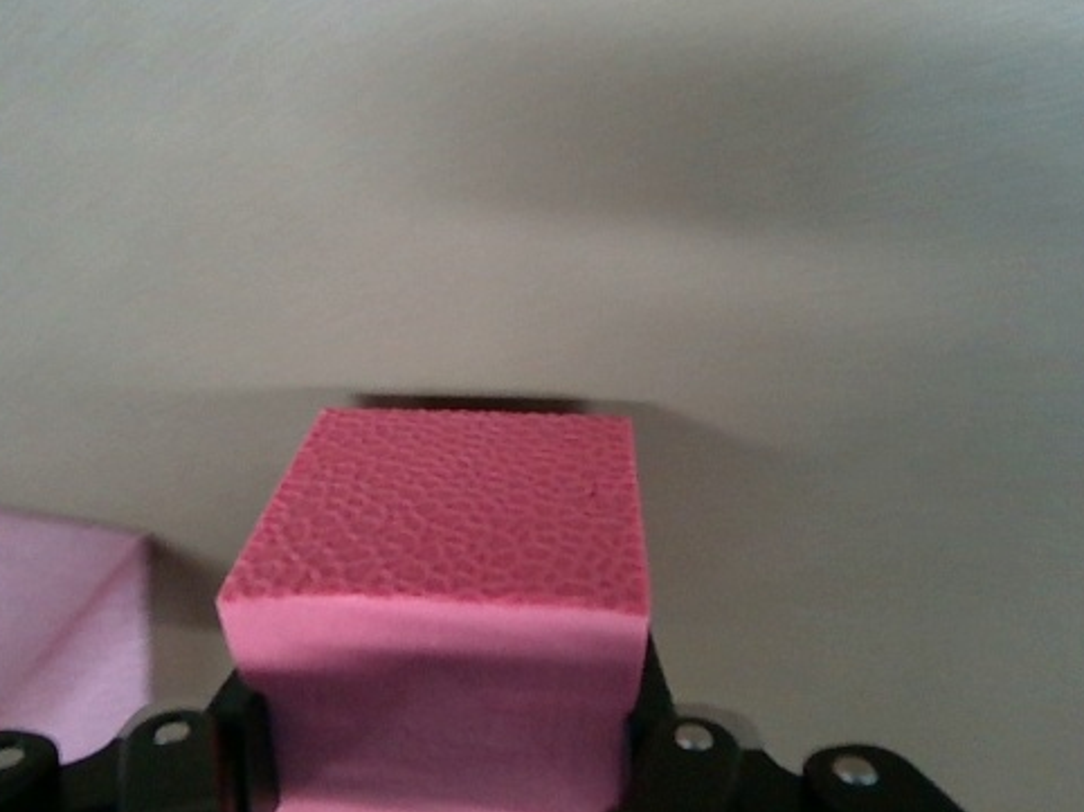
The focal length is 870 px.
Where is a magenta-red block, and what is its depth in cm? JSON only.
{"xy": [432, 601], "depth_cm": 12.0}
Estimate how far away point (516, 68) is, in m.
0.159
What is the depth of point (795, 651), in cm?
20.0
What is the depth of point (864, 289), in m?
0.169
